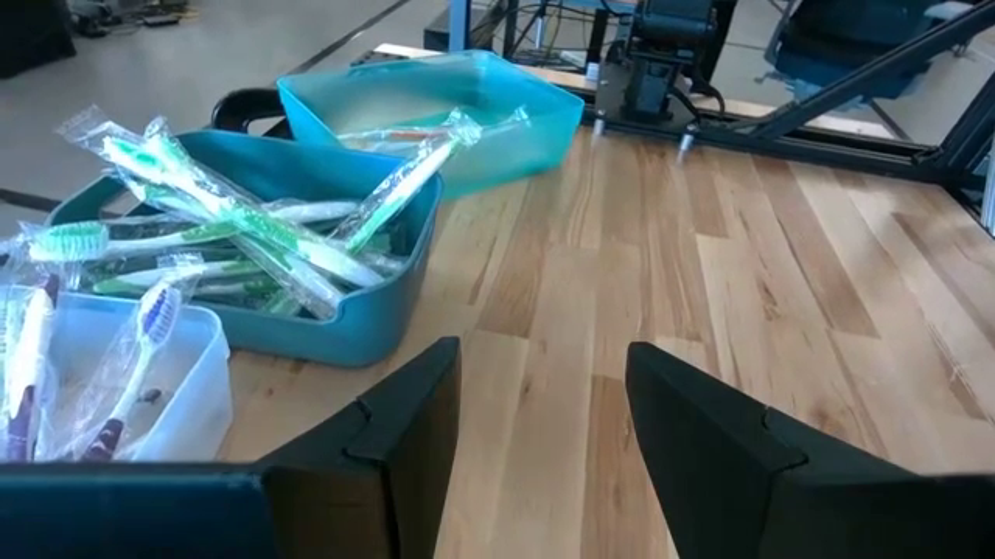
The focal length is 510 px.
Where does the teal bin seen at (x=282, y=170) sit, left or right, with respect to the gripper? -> Left
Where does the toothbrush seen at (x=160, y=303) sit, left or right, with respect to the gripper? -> Left
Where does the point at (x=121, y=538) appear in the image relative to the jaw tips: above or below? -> Below
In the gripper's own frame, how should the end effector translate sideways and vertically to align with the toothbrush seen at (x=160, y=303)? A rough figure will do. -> Left 17cm and down 4cm
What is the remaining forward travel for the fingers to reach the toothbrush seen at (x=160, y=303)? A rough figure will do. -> 13cm
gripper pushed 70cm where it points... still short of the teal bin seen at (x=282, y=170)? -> No
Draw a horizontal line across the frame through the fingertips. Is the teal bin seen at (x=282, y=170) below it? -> No
